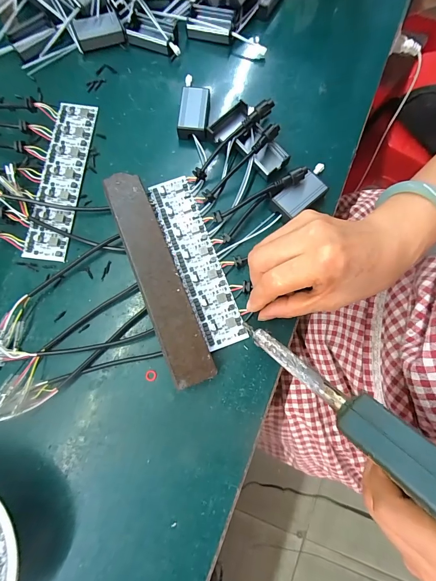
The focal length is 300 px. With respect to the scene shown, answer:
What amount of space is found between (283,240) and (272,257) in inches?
0.58

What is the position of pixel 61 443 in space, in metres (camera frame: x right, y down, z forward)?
(-0.133, 0.129, 0.251)

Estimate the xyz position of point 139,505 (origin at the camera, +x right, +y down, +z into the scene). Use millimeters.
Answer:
(-63, 174, 241)

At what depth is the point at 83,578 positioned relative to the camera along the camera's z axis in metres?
0.23

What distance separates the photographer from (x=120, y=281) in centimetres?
28.3

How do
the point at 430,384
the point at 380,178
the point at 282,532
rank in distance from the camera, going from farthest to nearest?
the point at 282,532 → the point at 380,178 → the point at 430,384

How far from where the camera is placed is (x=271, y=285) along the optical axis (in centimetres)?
21.9

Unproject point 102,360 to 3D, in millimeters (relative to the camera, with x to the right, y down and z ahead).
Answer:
(-103, 63, 265)

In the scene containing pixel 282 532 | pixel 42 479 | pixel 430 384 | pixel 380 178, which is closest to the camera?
pixel 430 384

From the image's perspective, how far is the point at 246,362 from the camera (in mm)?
267

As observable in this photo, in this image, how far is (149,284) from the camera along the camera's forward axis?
251 millimetres

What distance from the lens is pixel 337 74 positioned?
336mm

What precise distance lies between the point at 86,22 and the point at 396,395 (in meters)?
0.50

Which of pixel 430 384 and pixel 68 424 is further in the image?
pixel 68 424

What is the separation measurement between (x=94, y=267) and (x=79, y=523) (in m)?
0.21

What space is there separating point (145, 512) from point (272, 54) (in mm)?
473

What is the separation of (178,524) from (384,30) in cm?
54.8

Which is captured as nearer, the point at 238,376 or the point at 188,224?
the point at 238,376

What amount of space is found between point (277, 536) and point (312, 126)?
1028mm

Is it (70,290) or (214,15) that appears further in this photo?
(214,15)

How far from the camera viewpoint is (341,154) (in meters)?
0.31

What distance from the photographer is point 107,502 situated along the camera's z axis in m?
0.24

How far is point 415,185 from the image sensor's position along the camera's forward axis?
0.24 meters
